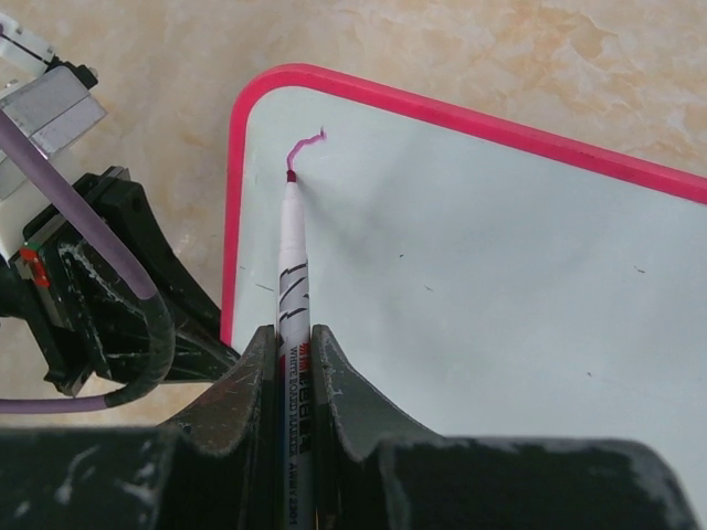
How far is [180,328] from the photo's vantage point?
22.8cm

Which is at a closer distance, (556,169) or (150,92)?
(556,169)

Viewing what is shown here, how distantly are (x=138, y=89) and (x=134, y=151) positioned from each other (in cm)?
5.3

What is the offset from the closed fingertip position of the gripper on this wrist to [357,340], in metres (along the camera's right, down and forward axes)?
(0.019, 0.014, 0.075)

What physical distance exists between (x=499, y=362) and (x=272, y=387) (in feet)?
0.468

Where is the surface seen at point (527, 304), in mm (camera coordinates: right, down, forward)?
(66, 15, 188)

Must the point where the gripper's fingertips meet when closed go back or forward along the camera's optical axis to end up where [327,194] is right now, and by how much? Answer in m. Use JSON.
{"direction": "forward", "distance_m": 0.032}

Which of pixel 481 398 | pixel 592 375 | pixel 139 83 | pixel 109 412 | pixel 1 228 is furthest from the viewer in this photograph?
pixel 139 83

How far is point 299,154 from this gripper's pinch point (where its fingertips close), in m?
0.066

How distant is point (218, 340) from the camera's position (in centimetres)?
24.4

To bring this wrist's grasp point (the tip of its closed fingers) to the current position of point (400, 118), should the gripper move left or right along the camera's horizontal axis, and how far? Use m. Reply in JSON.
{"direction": "right", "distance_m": 0.032}

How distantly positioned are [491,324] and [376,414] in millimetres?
129

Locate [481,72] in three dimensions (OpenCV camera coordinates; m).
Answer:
(0.098, -0.150, 0.381)

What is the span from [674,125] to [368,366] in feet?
1.027

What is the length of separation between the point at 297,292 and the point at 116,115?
33.4cm

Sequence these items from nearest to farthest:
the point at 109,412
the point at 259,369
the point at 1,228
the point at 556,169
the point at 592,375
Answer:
the point at 259,369 < the point at 556,169 < the point at 1,228 < the point at 592,375 < the point at 109,412

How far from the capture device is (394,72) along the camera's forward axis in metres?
0.382

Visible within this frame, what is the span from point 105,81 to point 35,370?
245 mm

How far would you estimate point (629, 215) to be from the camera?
157mm

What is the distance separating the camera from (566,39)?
1.256ft

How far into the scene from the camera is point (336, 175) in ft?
0.568

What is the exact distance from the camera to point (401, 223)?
180 millimetres

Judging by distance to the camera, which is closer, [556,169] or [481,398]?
[556,169]

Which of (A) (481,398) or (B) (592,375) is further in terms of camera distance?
(A) (481,398)

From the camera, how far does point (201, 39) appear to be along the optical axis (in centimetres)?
38.5

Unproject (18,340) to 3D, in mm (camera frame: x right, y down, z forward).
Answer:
(-272, 61, 361)

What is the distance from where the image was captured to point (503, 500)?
0.106 ft
